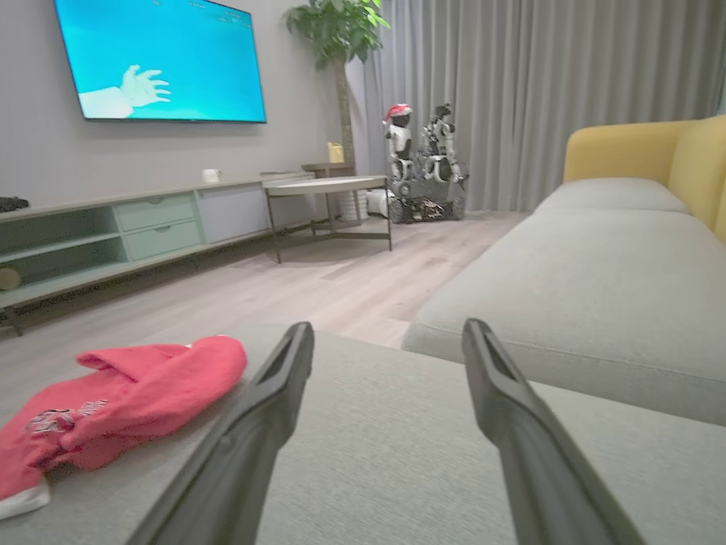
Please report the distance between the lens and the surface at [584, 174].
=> 2449 millimetres.
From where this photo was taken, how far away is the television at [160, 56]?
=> 2223 millimetres.
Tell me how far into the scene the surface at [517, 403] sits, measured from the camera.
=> 74 millimetres.
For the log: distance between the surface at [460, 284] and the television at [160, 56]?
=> 2366 millimetres.
